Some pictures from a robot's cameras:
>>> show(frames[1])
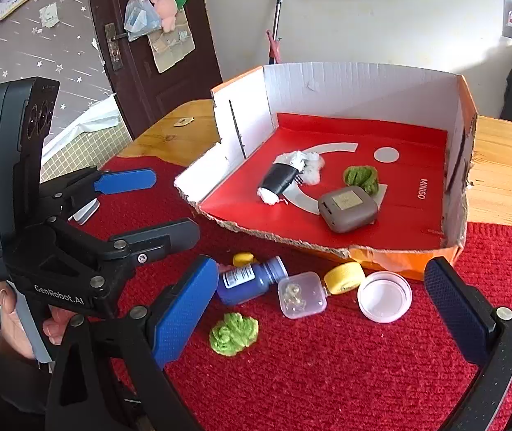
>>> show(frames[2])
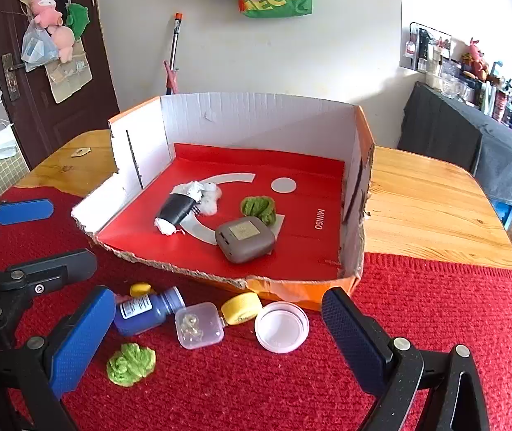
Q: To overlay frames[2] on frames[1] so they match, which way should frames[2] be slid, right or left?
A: right
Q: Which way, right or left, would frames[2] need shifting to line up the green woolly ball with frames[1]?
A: right
